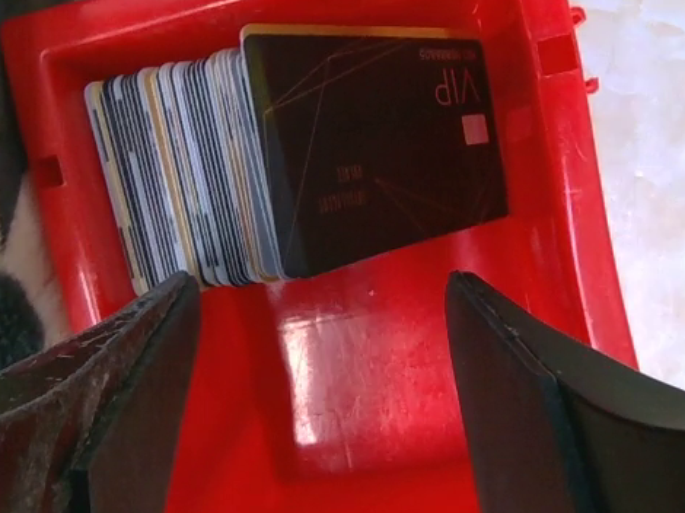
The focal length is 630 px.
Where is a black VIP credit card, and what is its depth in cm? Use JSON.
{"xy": [370, 95], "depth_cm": 14.9}
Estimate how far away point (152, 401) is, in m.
0.108
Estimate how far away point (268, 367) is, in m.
0.214
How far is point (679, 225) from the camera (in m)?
0.199
